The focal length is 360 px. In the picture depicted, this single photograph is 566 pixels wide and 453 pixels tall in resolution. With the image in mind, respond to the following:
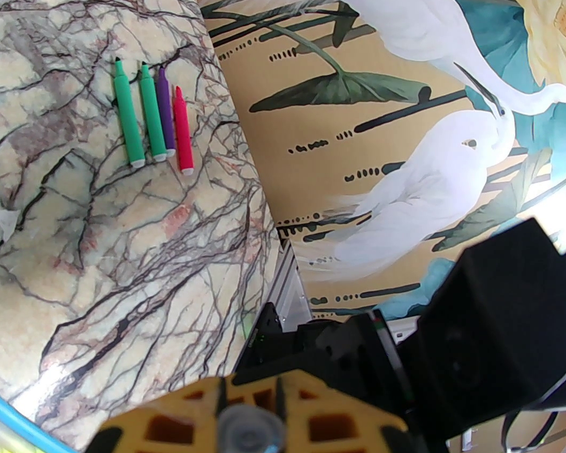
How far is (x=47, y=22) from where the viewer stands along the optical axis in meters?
0.23

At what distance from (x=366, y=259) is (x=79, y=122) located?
654mm

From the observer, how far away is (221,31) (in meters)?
0.63

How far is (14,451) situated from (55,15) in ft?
1.17

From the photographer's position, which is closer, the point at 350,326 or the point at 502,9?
the point at 350,326

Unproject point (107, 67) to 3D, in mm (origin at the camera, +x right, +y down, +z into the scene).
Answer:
(-177, -163, 307)

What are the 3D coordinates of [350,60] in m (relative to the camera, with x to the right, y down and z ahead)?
(0.133, -0.312, 0.616)

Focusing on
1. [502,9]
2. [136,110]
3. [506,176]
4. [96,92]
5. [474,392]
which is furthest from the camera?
[506,176]

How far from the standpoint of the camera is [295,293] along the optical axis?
2.497 ft

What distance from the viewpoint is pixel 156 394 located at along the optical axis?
295mm

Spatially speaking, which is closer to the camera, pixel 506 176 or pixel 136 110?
pixel 136 110

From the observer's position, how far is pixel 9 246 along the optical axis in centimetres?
18.4

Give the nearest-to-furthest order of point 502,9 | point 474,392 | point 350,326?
point 474,392 → point 350,326 → point 502,9

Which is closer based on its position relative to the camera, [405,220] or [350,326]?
[350,326]

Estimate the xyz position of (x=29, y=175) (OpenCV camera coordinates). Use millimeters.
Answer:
(-183, -36, 208)

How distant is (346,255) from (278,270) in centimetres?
18.3

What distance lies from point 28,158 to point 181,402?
231 mm

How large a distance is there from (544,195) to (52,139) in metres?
0.89

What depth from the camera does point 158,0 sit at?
16.39 inches

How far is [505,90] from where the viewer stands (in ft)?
1.88

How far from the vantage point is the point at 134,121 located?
32.2 centimetres

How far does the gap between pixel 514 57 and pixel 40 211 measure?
0.80 m

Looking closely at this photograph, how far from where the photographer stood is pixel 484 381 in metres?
0.07
